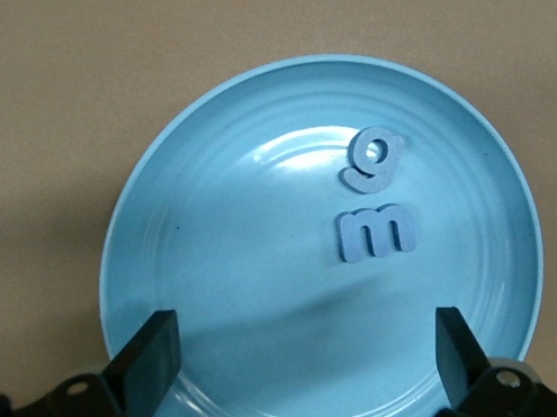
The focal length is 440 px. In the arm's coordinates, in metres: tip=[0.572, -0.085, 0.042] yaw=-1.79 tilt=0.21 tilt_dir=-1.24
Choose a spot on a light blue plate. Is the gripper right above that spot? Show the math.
Light blue plate: pixel (297, 334)
Going straight down, the gripper lands at: (297, 281)
Offset right in the picture ≈ -0.001 m
Offset up in the picture ≈ -0.025 m
Picture right, in the arm's axes = (cos(yaw), sin(yaw)) = (cos(-1.79), sin(-1.79)) = (-0.217, -0.976)
Picture up, in the arm's axes = (-sin(yaw), cos(yaw)) = (0.976, -0.217)
Move = offset right · picture right + offset up · picture up = -0.001 · (-0.217, -0.976) + (-0.025) · (0.976, -0.217) = (-0.024, 0.006) m
New position = tip + move = (0.572, -0.085) + (-0.024, 0.006) = (0.548, -0.079) m
Length of the move = √((-0.024)² + 0.006²) = 0.025 m
Lined up (within 0.02 m)? 0.025 ≥ 0.02, so no
